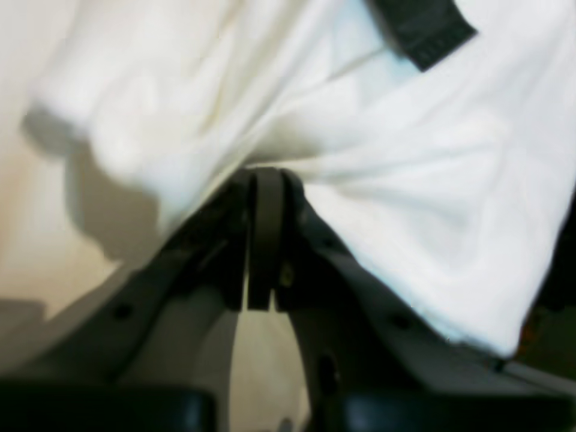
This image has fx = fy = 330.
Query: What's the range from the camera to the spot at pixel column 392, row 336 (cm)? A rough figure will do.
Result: 6 cm
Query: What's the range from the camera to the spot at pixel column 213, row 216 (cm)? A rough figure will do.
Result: 9 cm
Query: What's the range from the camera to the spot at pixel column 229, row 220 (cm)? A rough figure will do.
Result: 9 cm
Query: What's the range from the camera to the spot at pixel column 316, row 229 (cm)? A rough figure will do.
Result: 9 cm
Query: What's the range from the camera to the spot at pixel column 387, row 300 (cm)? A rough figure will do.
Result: 7 cm
